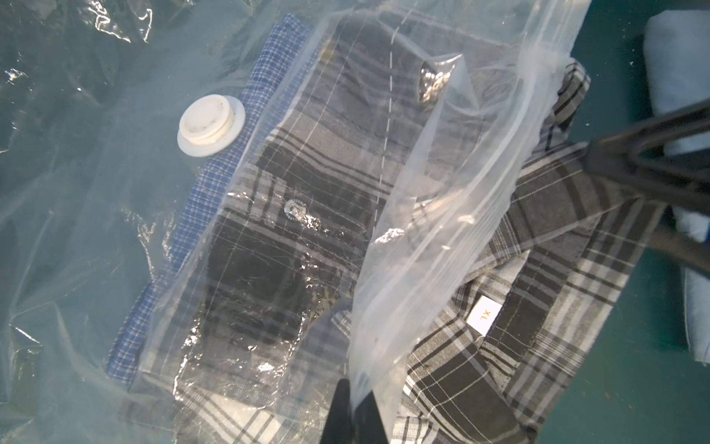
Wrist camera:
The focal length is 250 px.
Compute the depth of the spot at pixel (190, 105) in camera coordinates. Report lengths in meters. 0.188 meters
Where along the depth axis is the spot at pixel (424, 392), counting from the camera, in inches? 6.2 inches
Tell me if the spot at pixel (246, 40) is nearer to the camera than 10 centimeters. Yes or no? no
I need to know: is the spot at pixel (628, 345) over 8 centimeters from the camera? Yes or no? yes
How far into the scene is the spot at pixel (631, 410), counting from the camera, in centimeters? 19.0 centimeters
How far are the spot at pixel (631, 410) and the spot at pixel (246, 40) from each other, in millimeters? 405 millimeters
